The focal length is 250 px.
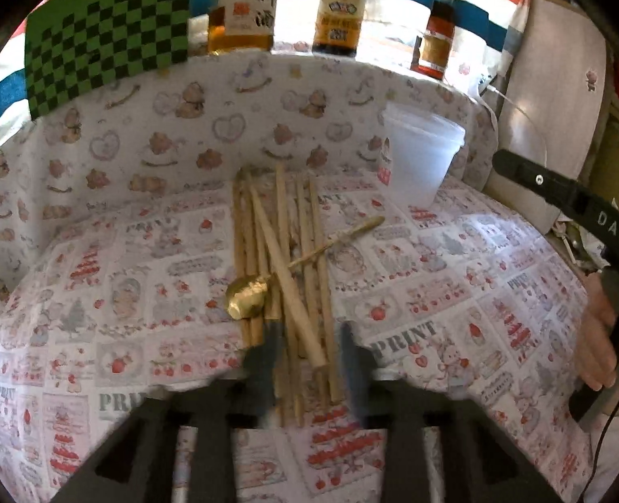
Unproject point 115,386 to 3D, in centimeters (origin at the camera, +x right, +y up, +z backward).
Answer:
(-11.7, -7.9, -9.8)

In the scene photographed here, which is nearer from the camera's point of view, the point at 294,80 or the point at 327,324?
the point at 327,324

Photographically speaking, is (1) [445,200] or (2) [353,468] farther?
(1) [445,200]

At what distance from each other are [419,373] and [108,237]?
0.946 feet

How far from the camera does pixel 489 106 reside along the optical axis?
12.75 inches

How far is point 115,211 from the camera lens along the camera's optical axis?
0.22 m

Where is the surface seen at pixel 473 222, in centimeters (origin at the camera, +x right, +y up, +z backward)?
(20.8, 3.9, -26.6)

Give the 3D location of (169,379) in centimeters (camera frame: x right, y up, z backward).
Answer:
(-8.0, -7.2, -11.1)

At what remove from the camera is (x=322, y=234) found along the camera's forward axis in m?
0.21

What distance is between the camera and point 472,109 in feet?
1.00

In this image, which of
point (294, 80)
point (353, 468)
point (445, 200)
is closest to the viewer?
point (353, 468)

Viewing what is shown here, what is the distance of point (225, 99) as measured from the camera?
0.20 meters

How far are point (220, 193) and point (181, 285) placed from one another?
0.12 m

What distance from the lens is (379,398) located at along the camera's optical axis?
62mm

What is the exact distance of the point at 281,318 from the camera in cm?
14.8

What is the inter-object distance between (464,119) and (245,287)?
0.43m

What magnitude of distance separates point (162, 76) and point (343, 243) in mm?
230

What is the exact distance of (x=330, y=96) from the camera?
9.50 inches

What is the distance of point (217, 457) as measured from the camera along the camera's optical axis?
38mm

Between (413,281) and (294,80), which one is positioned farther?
(294,80)

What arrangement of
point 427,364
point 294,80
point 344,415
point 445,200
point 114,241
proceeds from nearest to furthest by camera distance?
point 344,415 → point 427,364 → point 114,241 → point 294,80 → point 445,200

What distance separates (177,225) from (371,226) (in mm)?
180

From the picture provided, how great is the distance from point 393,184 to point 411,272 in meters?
0.12
